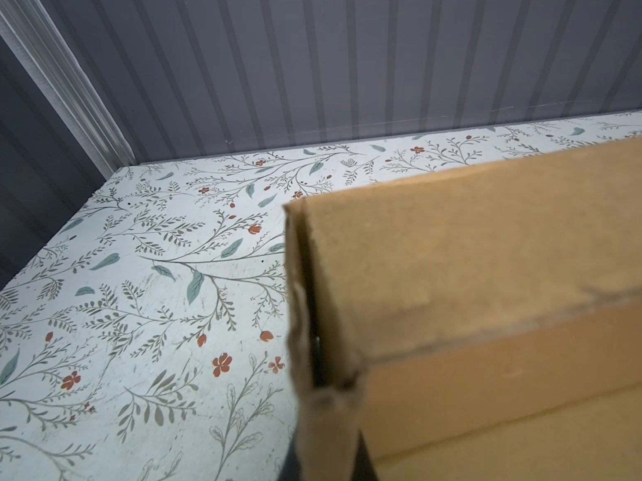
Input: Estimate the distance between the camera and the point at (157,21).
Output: 39.2 cm.
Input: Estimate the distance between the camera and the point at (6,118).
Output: 37.0 cm.
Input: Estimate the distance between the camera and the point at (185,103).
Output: 46.4 cm.
